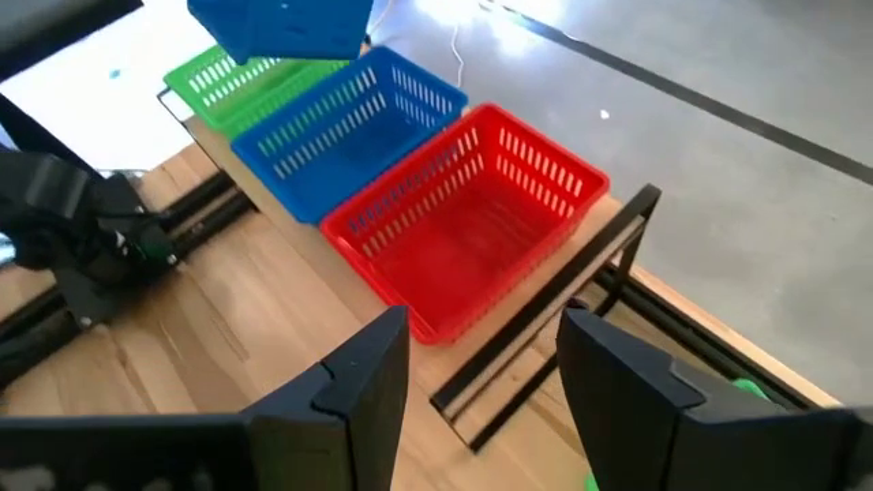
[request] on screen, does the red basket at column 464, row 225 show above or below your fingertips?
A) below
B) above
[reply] B)
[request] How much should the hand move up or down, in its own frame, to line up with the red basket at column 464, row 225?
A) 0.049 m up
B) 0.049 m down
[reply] B)
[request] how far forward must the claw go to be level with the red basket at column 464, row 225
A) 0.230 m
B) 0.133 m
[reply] A)
